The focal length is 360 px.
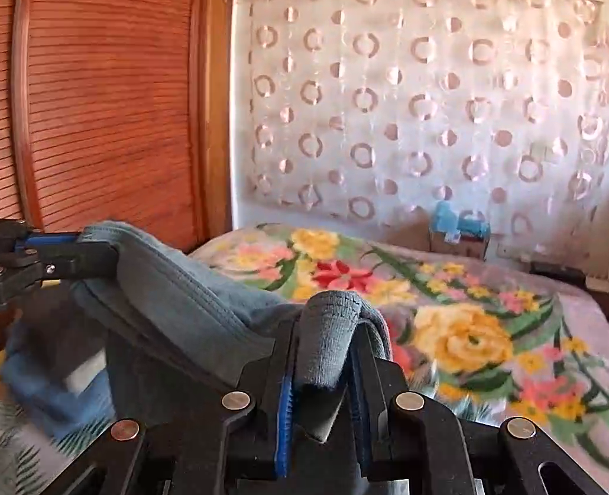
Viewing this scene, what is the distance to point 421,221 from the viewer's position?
6.690ft

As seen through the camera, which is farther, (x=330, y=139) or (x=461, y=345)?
(x=330, y=139)

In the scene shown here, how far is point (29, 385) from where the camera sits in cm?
22.1

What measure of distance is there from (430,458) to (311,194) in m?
2.207

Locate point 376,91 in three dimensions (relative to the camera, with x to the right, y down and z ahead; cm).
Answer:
(37.6, -82.4, 188.3)

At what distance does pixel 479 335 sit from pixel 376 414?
101.2 centimetres

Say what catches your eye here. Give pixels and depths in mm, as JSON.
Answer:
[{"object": "wardrobe", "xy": [47, 61], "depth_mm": 658}]

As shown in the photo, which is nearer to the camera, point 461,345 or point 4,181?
point 4,181

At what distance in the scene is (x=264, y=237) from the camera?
1468 mm

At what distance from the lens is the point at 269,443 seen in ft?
0.232

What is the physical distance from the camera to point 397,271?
128.4cm

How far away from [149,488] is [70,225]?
977mm

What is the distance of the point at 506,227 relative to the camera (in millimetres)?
1828

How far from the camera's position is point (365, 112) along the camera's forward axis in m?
1.946

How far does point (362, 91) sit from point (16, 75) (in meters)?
1.682

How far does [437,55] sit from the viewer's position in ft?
5.538

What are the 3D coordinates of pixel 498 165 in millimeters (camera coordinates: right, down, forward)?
(992, -422, 1766)

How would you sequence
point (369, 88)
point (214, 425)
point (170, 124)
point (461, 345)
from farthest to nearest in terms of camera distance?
point (369, 88), point (170, 124), point (461, 345), point (214, 425)
